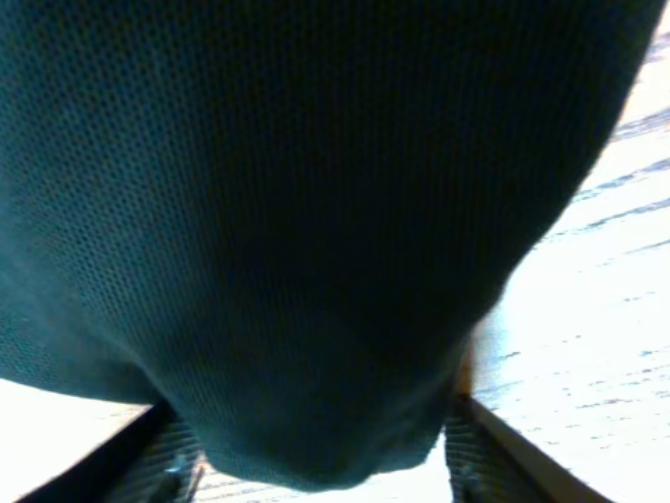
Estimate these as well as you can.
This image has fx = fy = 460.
Is the gap between the fingertips and the fabric at column 224, row 194 smaller than 4.6 inches?
Answer: Yes.
